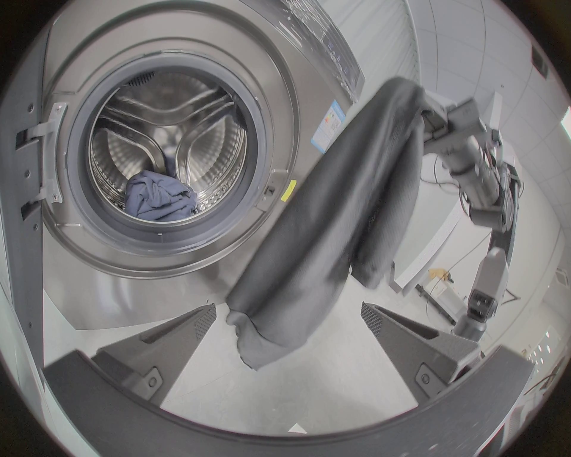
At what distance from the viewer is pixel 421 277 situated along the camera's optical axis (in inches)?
52.69

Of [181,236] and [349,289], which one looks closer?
[181,236]

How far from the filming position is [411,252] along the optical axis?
1.521 m

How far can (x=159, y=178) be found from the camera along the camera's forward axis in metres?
0.313

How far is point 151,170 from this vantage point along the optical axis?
345 mm

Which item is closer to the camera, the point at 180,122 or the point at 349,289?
the point at 180,122

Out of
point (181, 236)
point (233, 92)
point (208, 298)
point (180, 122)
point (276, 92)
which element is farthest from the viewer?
point (208, 298)

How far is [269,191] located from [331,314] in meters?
0.744

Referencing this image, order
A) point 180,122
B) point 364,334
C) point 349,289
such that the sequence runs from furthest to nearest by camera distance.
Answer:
1. point 349,289
2. point 364,334
3. point 180,122

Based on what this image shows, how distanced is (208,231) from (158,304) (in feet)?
0.807

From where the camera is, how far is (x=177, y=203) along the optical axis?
0.357 metres

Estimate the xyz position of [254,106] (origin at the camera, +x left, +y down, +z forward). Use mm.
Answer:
(47, -183, 195)

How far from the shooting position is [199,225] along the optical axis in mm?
309

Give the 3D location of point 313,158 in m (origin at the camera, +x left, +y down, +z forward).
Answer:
(-0.068, -0.164, 0.345)

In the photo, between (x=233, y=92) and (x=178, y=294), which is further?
(x=178, y=294)

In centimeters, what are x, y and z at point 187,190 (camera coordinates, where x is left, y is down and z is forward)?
(27.0, -10.5, 37.9)

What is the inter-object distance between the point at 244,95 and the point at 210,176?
0.377 metres

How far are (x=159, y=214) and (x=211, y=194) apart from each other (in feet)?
0.684

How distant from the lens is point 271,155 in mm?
280

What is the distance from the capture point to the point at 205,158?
1.466 feet

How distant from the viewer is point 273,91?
197mm

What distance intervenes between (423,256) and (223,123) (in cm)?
199.2

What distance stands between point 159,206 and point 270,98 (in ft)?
1.119
